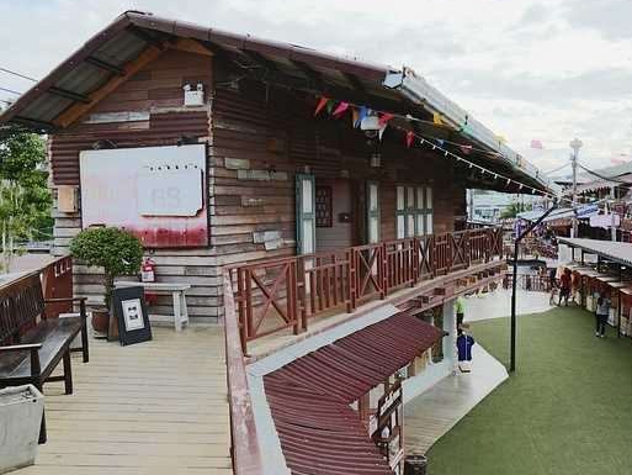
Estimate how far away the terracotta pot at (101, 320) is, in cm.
775.4
